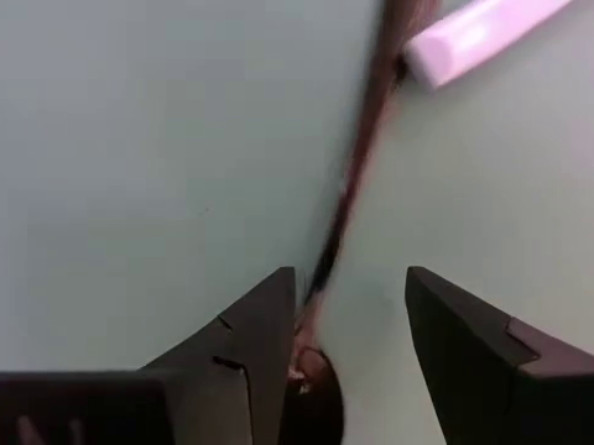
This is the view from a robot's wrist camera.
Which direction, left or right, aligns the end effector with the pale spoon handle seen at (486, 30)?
Right, judging by the image.
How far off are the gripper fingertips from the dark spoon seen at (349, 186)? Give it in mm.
Roughly 29 millimeters.
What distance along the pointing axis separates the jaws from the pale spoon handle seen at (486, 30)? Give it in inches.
0.8 inches in the pointing direction.
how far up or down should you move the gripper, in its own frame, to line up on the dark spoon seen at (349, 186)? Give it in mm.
It's 26 millimeters up.
